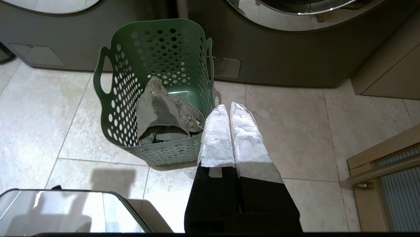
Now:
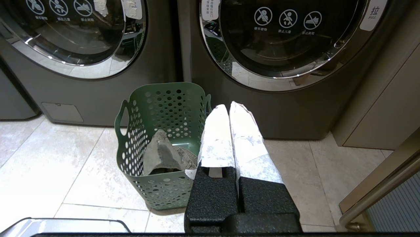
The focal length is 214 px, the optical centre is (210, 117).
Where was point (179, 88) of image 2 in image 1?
[174, 26]
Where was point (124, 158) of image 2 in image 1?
[112, 120]
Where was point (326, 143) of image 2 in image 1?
[343, 91]
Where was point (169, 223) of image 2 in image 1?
[170, 178]
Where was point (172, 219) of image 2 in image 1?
[173, 174]
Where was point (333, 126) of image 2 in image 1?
[355, 72]
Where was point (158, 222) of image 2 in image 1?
[158, 177]
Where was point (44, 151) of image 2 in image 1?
[28, 101]
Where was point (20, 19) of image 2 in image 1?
out of view
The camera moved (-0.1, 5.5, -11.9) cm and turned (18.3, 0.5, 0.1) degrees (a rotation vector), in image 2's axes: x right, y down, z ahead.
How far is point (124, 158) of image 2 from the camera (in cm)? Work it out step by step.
Match in image 1: (112, 120)
Lens distortion: small
With the camera's turn undone = (112, 120) rotated by (-18.3, -0.5, -0.1) degrees = (104, 191)
Parallax in y = 191 − 158 = 33 px
Pixels from centre = 191 − 117 = 74 px
Depth = (focal length × move down − pixels from centre × move ahead) / parallax = (214 × 5.5 − 74 × (-11.9)) / 33 = (1177 − (-880.6)) / 33 = 2057.6 / 33 = 62.4 cm
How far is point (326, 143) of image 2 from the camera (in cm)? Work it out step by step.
Match in image 1: (343, 91)
Lens distortion: small
With the camera's turn undone = (343, 91) rotated by (-18.3, -0.5, -0.1) degrees = (342, 160)
Parallax in y = 160 − 143 = 17 px
Pixels from centre = 160 − 117 = 43 px
Depth = (focal length × move down − pixels from centre × move ahead) / parallax = (214 × 5.5 − 43 × (-11.9)) / 17 = (1177 − (-511.7)) / 17 = 1688.7 / 17 = 99.3 cm
